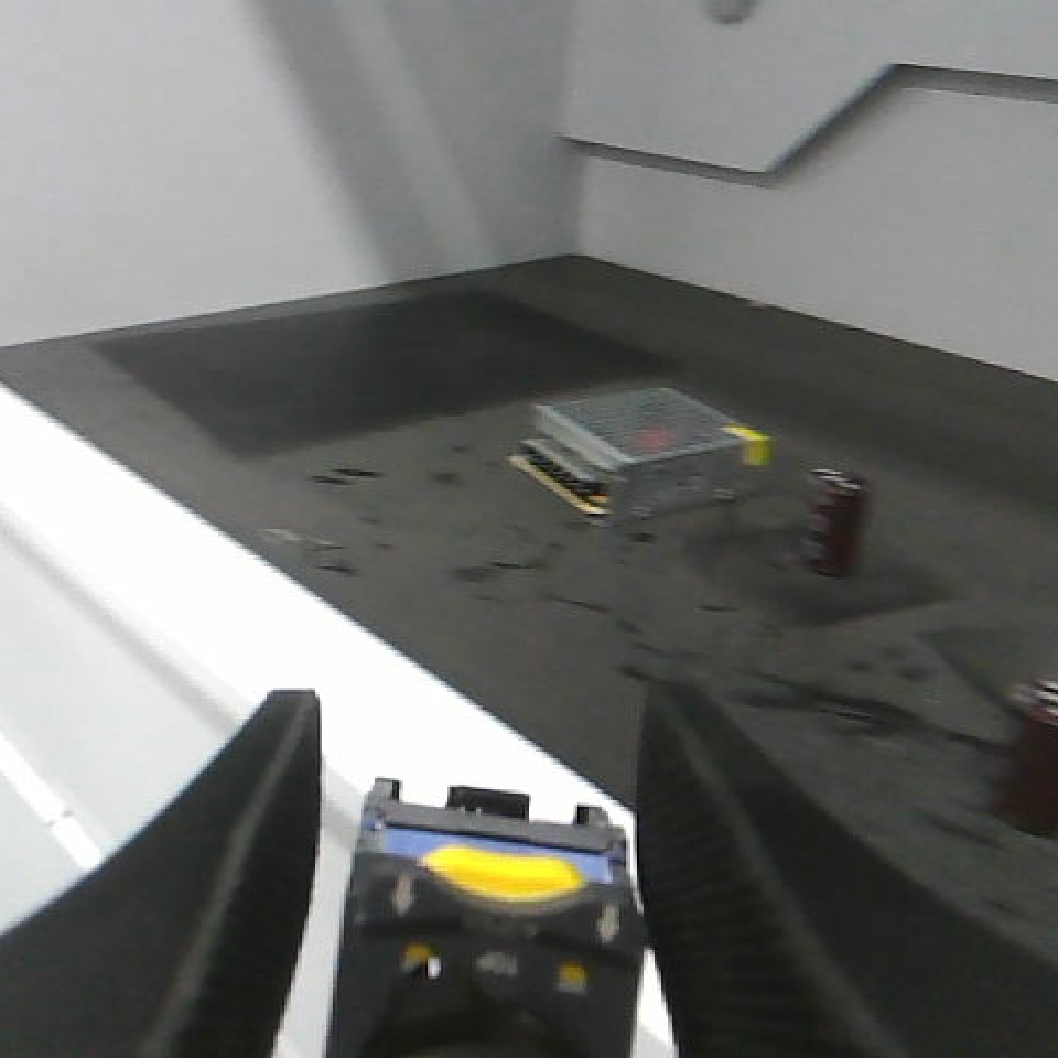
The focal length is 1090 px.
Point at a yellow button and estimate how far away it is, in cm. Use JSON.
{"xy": [505, 876], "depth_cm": 11.1}
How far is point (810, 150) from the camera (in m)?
1.042
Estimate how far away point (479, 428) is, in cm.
76.3
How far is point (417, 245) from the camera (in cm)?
112.3
